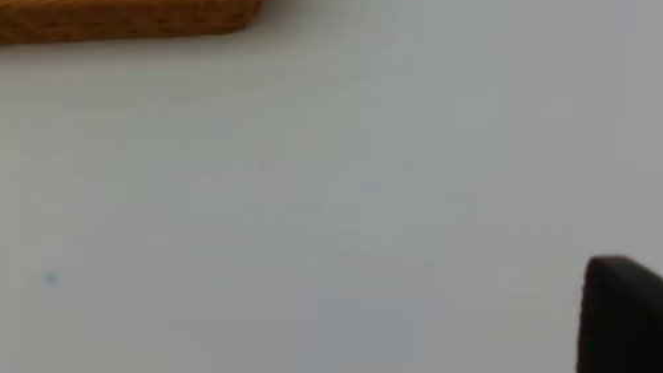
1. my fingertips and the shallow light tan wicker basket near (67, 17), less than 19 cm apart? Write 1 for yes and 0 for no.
0
